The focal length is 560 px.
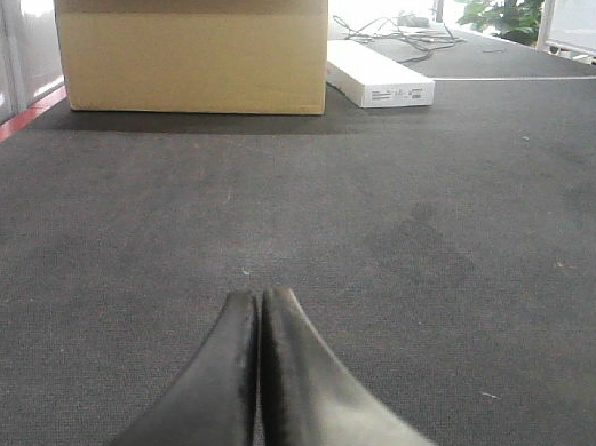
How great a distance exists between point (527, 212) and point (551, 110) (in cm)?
51.0

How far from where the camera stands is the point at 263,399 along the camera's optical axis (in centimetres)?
11.0

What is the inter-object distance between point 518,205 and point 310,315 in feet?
1.060

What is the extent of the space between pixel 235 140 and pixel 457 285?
1.498 feet

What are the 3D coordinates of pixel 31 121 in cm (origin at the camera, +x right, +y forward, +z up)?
(-44.0, 90.2, 16.7)

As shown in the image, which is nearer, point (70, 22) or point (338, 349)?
point (338, 349)

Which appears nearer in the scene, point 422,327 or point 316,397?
point 316,397

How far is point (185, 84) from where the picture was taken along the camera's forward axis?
0.945 meters

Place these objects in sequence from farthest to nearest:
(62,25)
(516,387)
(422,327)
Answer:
(62,25), (422,327), (516,387)

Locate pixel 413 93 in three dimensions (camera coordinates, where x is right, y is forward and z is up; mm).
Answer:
(212, 1043, 239)

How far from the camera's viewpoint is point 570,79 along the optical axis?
4.313 feet

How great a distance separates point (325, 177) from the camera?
0.701m

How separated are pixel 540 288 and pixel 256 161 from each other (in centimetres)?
39.2

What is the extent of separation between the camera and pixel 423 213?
61.2cm

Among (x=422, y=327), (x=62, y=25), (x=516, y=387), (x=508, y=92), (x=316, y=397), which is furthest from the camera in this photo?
(x=508, y=92)

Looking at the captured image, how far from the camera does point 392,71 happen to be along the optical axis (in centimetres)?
111.7

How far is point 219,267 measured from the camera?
1.611 feet

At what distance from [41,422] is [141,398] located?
5.7 cm

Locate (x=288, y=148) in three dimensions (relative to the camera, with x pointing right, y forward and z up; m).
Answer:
(-0.013, 0.807, 0.108)

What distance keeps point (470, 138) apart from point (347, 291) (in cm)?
49.6

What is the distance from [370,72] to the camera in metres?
1.113

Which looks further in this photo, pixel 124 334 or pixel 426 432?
pixel 124 334

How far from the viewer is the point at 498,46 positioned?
1807 mm
